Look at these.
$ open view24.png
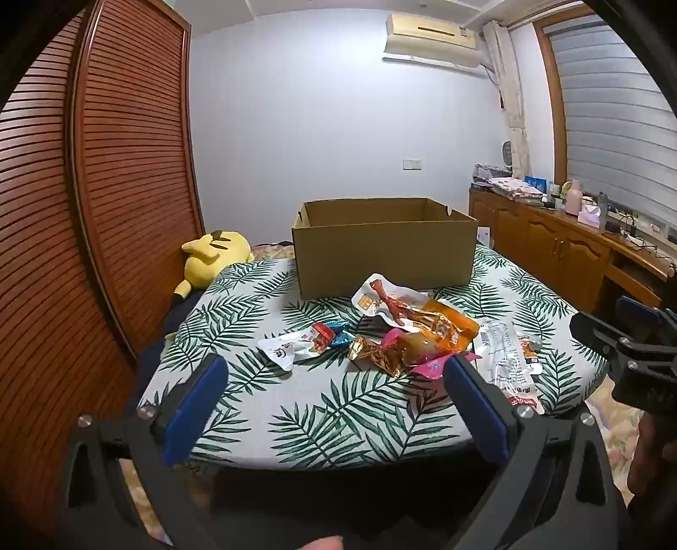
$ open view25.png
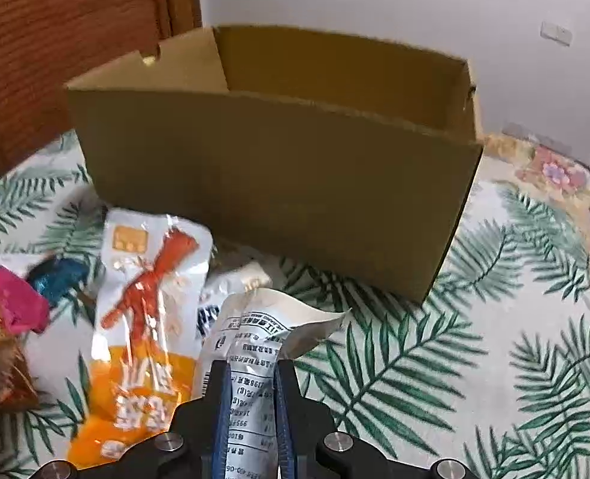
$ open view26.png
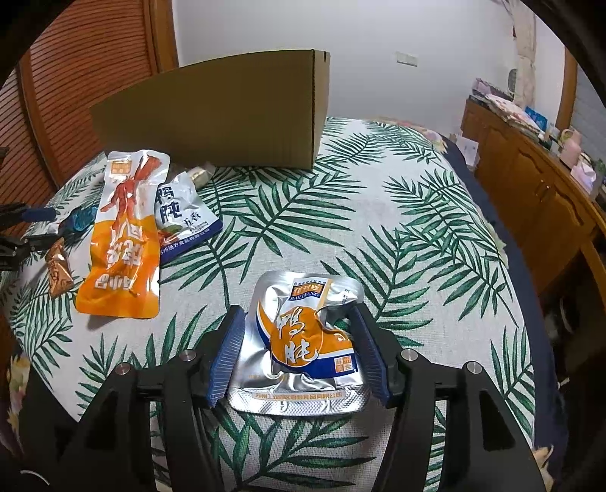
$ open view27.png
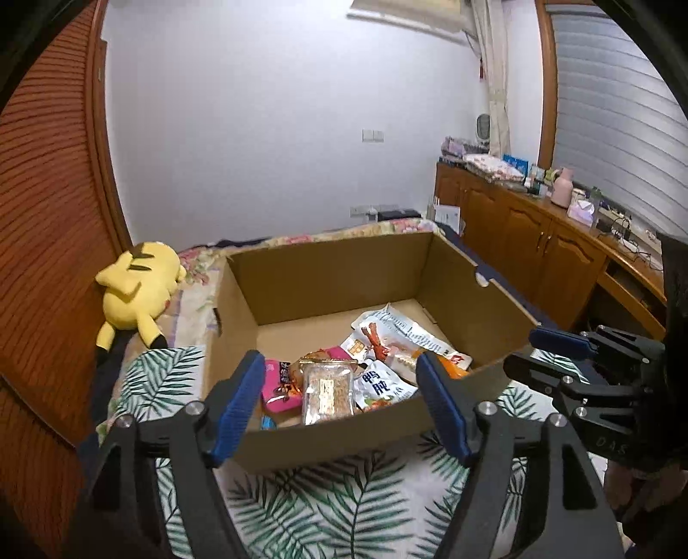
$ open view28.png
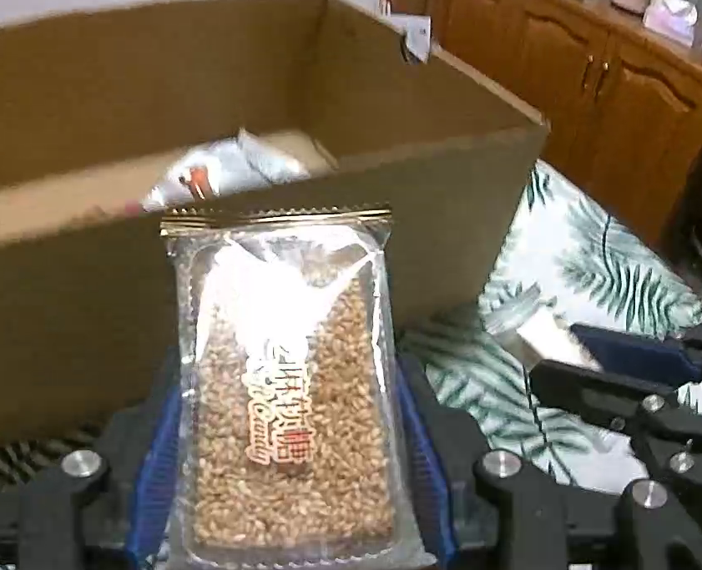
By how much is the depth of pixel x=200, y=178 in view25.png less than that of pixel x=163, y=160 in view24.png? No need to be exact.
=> 56 cm.
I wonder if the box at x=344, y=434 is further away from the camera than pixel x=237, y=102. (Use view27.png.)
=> No.
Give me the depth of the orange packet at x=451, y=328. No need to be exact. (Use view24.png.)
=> ~30 cm.
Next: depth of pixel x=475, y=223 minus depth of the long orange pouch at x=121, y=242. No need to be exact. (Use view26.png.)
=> ~4 cm.
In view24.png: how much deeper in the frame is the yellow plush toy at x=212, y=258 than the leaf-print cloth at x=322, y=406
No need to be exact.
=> ~72 cm.
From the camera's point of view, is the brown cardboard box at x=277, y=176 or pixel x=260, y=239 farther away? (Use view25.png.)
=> Pixel x=260, y=239.
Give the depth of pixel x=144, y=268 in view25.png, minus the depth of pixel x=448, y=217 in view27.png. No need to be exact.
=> -170 cm.
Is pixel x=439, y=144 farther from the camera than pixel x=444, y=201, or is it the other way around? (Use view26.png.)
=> Pixel x=439, y=144.
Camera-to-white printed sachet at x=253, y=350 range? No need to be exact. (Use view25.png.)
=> ~12 cm.
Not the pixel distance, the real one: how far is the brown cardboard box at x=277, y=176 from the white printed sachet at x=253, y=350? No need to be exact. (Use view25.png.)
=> ~13 cm.
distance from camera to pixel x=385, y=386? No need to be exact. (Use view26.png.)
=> ~7 cm.
